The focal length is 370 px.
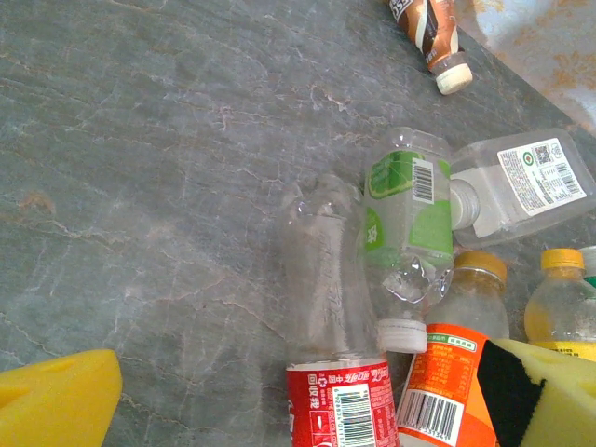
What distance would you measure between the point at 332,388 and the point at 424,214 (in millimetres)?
128

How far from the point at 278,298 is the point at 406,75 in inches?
10.51

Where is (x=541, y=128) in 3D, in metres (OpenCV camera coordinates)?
(0.292, -0.113, 0.426)

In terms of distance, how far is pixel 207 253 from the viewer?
0.821 ft

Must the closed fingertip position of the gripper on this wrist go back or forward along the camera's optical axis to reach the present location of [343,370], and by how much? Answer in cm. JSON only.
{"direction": "forward", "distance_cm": 10.0}

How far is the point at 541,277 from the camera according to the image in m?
0.350

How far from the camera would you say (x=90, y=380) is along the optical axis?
84 millimetres

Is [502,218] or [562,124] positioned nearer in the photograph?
[502,218]

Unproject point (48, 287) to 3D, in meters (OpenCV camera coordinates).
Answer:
(-0.144, 0.037, 0.213)

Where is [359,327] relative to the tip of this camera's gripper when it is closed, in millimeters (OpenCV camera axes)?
(37, 24, 116)

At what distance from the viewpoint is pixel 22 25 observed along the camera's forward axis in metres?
0.256

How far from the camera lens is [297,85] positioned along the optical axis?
322mm

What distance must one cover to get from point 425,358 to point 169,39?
1.005 feet

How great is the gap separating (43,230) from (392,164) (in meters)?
0.233

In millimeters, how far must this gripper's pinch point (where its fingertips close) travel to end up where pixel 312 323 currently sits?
138

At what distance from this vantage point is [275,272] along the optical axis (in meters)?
0.262

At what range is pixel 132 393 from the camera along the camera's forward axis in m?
0.211

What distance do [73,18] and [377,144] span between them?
0.821 feet

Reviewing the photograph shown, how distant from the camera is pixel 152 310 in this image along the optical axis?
0.228 meters

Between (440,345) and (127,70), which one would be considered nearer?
(440,345)

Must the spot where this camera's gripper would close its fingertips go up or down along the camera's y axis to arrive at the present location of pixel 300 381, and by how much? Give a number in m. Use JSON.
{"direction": "down", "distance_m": 0.052}

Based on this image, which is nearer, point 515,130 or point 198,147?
point 198,147

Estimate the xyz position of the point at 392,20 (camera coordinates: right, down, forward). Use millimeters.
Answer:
(107, -221, 394)

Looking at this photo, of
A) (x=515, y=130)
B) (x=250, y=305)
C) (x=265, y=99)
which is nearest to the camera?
(x=250, y=305)

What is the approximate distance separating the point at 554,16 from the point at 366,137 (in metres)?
0.267

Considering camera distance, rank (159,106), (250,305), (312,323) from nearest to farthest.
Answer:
1. (312,323)
2. (250,305)
3. (159,106)

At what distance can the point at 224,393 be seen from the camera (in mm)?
227
